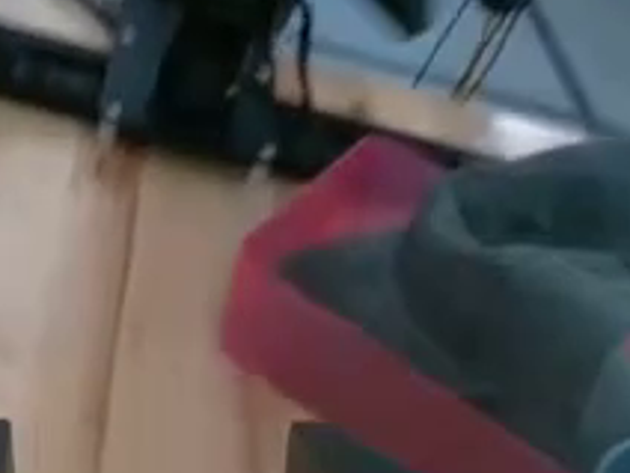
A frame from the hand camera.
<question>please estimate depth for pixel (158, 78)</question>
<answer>about 65.6 centimeters</answer>
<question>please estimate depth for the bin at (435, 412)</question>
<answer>about 48.8 centimeters</answer>
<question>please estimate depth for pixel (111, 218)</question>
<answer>about 58.1 centimeters</answer>
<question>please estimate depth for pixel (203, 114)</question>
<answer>about 65.8 centimeters</answer>
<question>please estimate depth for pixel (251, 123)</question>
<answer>about 66.9 centimeters</answer>
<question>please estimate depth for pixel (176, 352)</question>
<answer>about 51.7 centimeters</answer>
